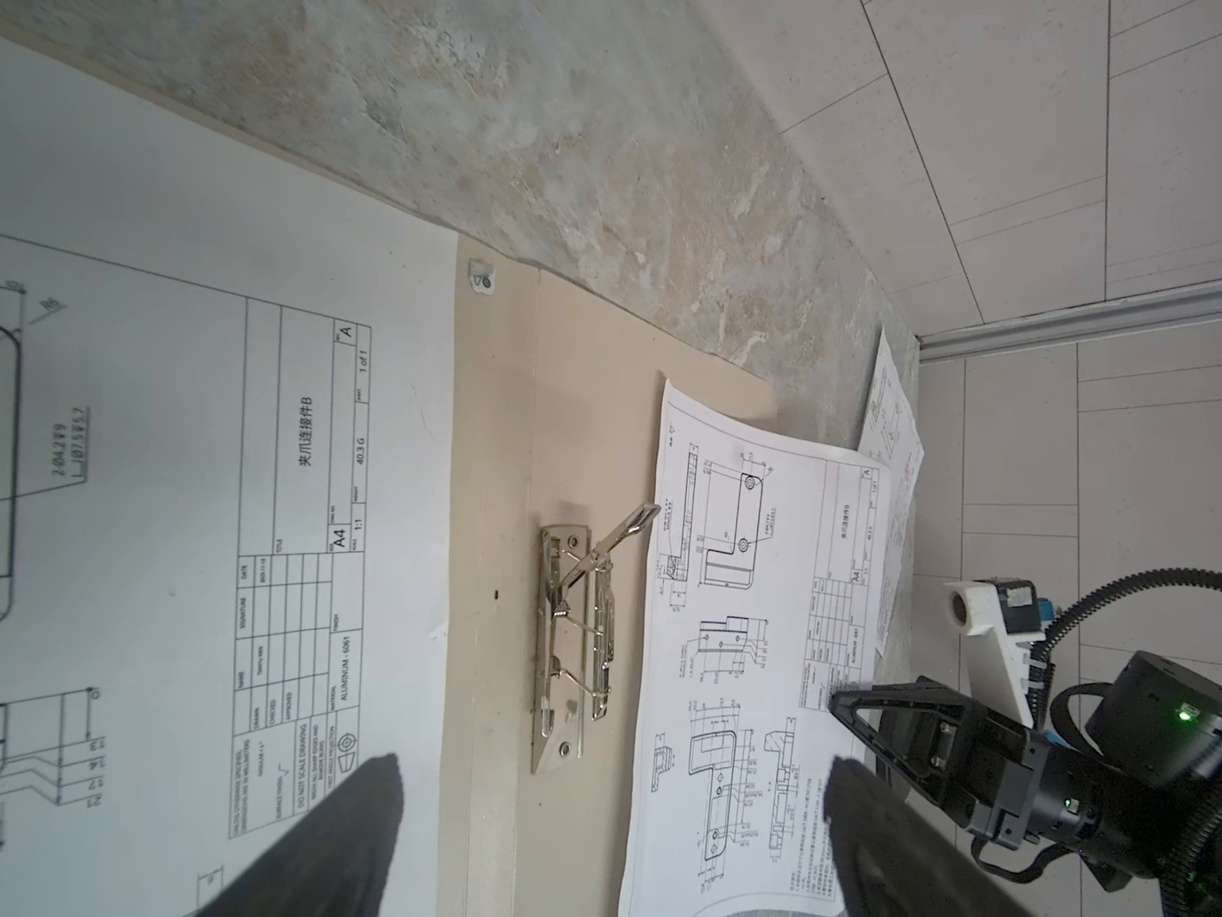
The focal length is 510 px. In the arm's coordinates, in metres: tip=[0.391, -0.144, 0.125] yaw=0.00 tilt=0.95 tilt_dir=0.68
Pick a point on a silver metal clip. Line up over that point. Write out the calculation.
Silver metal clip: pixel (577, 600)
Spot straight below the gripper: (361, 668)
Gap right in the picture ~ 0.093 m
Gap up in the picture ~ 0.011 m
Picture right, in the arm's axes = (cos(yaw), sin(yaw)) = (cos(0.00), sin(0.00)) = (1.000, 0.000)
Picture up, in the arm's axes = (-sin(yaw), cos(yaw)) = (0.000, 1.000)
Move = gap right * picture right + gap up * picture up = 0.093 * (1.000, 0.000) + 0.011 * (0.000, 1.000) = (0.093, 0.011) m
Target = tip + move = (0.391, -0.144) + (0.093, 0.011) = (0.484, -0.133) m
Length of the move = sqrt(0.093**2 + 0.011**2) = 0.094 m
Already lined up (within 0.02 m)? 0.094 >= 0.02, so no
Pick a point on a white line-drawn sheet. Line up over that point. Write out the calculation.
White line-drawn sheet: pixel (765, 568)
Spot straight below the gripper: (361, 668)
Gap right in the picture ~ 0.283 m
Gap up in the picture ~ 0.012 m
Picture right, in the arm's axes = (cos(yaw), sin(yaw)) = (cos(0.00), sin(0.00)) = (1.000, 0.000)
Picture up, in the arm's axes = (-sin(yaw), cos(yaw)) = (0.000, 1.000)
Move = gap right * picture right + gap up * picture up = 0.283 * (1.000, 0.000) + 0.012 * (0.000, 1.000) = (0.283, 0.012) m
Target = tip + move = (0.391, -0.144) + (0.283, 0.012) = (0.674, -0.132) m
Length of the move = sqrt(0.283**2 + 0.012**2) = 0.283 m
Already lined up (within 0.02 m)? 0.283 >= 0.02, so no
